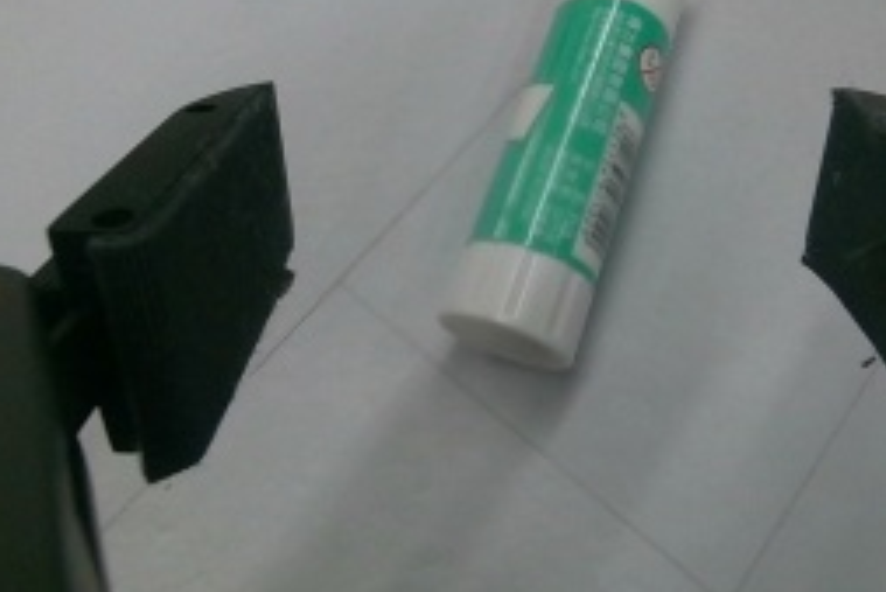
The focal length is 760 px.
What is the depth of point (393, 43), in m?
0.180
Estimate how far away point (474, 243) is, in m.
0.134
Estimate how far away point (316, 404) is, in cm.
14.5
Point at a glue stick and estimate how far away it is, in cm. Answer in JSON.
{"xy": [534, 253], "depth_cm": 12.9}
